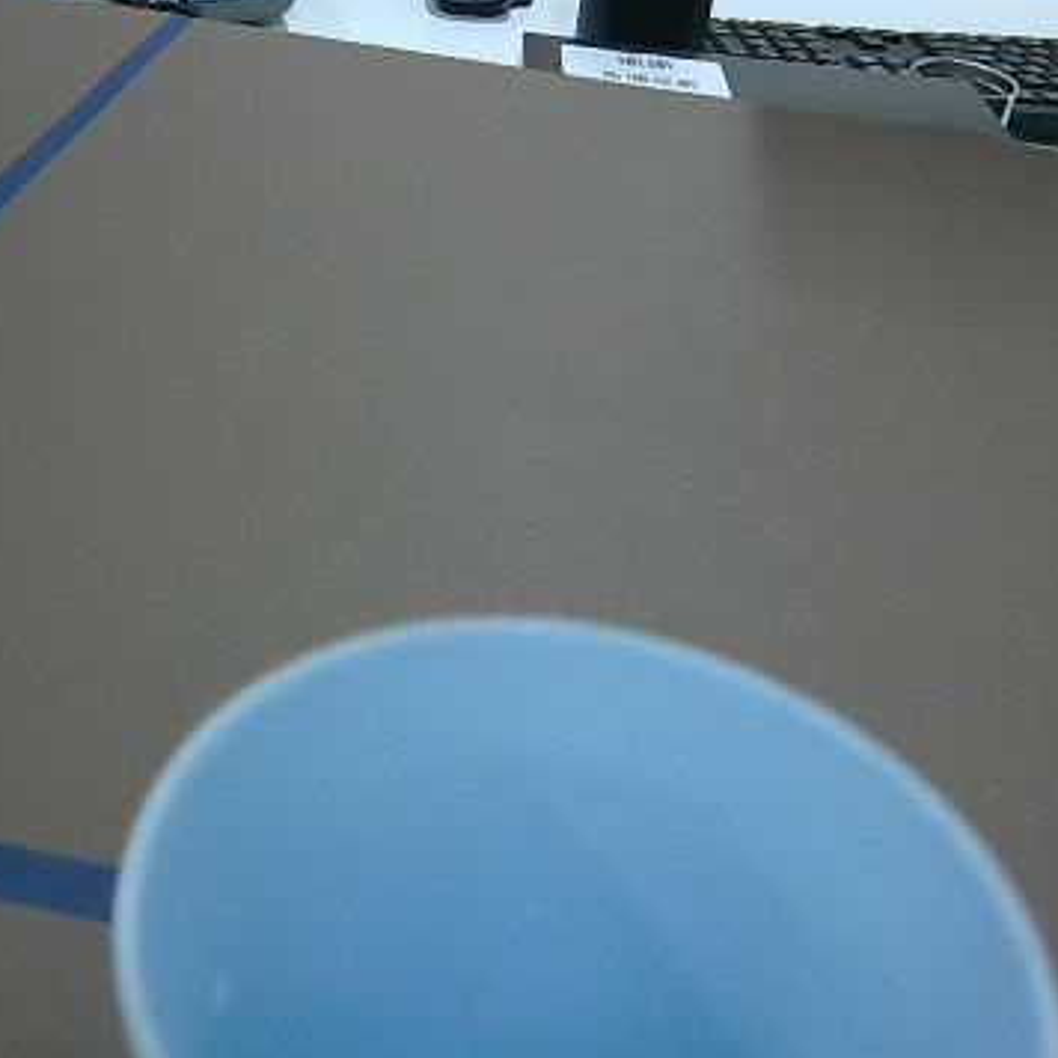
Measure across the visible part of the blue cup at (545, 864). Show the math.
True span ≈ 9.5 cm
Endpoints: (126, 864), (994, 864)
Span in pixels = 994 - 126 = 868 px
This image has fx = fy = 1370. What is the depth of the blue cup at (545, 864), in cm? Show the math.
Distance = focal length * true span / span in pixels = 1370 * 9.5 / 868 = 15.0 cm
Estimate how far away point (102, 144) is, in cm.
46.1
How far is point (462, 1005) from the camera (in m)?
0.163
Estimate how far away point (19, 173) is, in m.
0.437
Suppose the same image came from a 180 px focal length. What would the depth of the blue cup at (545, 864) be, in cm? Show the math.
Distance = focal length * true span / span in pixels = 180 * 9.5 / 868 = 2.0 cm
